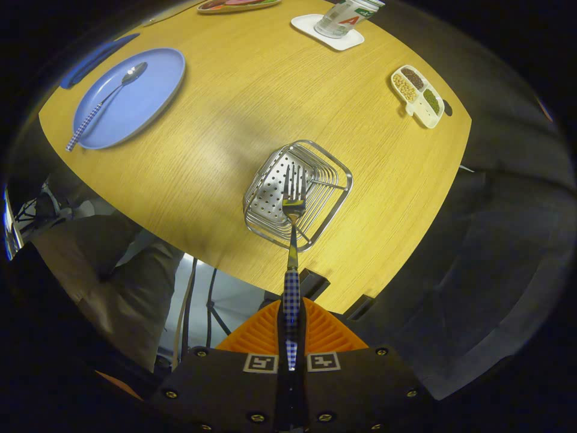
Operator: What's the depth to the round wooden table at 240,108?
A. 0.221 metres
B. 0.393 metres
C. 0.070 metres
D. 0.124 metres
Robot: A
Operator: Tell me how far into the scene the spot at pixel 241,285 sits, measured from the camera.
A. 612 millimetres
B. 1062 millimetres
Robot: B
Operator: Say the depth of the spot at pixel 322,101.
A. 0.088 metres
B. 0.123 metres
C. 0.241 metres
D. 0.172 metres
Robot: C
